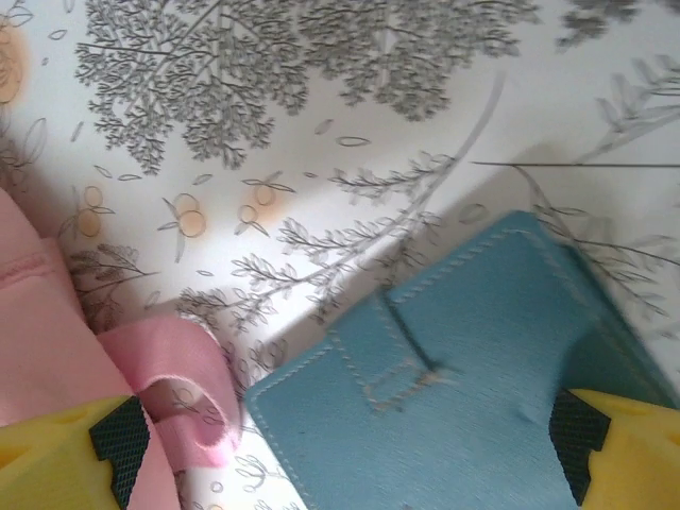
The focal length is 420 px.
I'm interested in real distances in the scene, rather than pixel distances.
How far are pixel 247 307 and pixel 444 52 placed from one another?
9.9cm

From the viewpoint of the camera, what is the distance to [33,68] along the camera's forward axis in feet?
0.48

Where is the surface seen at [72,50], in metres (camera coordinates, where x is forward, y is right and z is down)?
(0.141, -0.093, -0.070)

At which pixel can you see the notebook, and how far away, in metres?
(457, 393), 0.106 metres

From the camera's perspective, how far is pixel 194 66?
12.8 cm

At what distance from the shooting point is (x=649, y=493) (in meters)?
0.07

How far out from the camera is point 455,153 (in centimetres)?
11.0

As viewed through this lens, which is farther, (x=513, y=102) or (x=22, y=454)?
(x=513, y=102)

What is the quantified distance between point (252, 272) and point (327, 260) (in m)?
0.03

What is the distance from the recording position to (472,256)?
100 millimetres

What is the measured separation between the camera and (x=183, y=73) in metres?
0.13

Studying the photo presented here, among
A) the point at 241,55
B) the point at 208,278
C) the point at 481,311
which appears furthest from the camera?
the point at 208,278

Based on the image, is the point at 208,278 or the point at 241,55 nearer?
the point at 241,55

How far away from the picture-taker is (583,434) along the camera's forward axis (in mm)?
82

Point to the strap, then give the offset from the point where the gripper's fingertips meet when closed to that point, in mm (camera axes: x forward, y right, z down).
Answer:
[175, 420], offset (72, -68, 31)

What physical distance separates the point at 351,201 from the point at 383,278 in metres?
0.03

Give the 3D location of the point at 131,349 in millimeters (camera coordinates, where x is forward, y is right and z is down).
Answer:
(152, -78, 35)

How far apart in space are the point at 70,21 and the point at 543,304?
17.0 cm

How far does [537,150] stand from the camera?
0.10m
